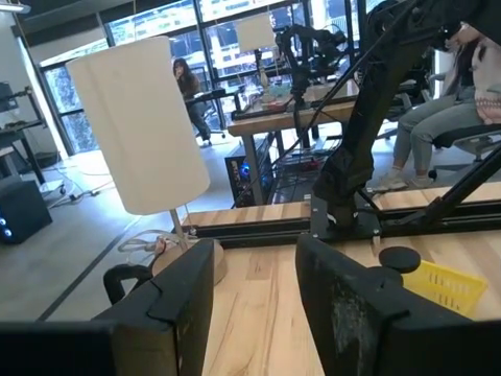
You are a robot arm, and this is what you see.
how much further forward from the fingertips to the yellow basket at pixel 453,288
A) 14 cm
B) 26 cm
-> B
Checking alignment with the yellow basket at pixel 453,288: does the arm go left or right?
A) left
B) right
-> B
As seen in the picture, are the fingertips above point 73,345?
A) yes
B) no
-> A
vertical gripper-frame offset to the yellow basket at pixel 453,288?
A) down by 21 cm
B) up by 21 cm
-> A
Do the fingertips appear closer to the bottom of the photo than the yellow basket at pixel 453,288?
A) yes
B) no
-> B
